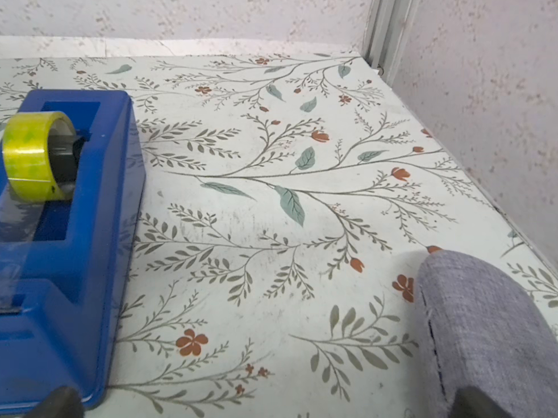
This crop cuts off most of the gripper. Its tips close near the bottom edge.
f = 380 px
Reaching the yellow tape roll at x=30, y=154 means the fingers travel 0.108 meters to the left, 0.026 meters up and 0.097 meters forward.
